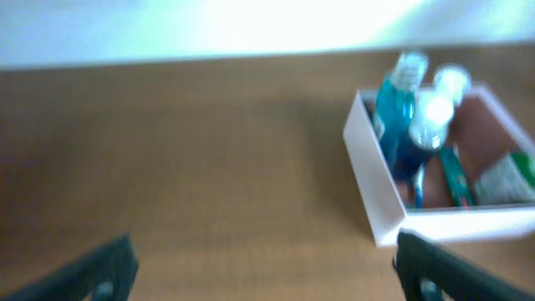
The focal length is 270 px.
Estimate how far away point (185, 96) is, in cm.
52.1
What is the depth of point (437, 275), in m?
0.072
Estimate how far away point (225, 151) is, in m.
0.440
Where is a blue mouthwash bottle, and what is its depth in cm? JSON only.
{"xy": [394, 104], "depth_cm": 32.5}
